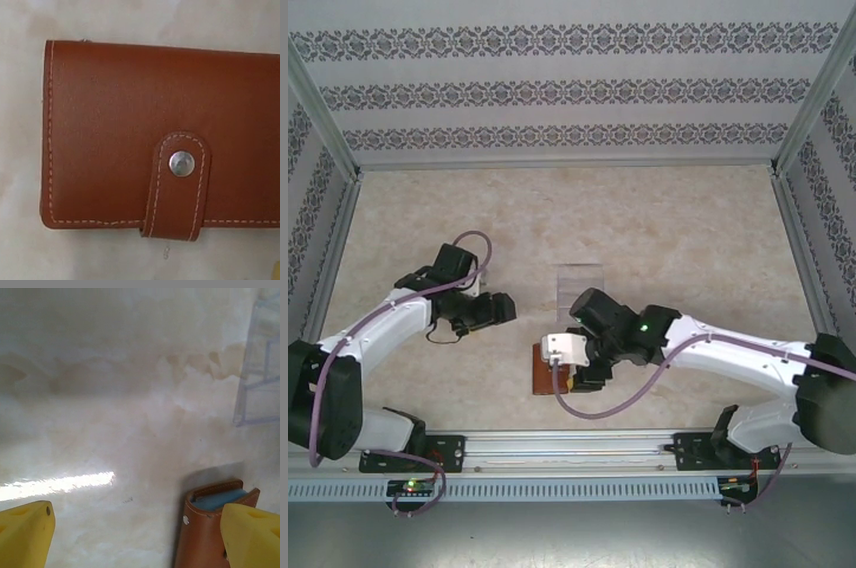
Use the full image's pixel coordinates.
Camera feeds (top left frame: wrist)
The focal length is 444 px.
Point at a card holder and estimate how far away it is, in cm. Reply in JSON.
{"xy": [106, 124], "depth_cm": 16.8}
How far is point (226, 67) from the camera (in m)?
0.176
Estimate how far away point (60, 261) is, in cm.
18.5
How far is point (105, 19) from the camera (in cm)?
19.8
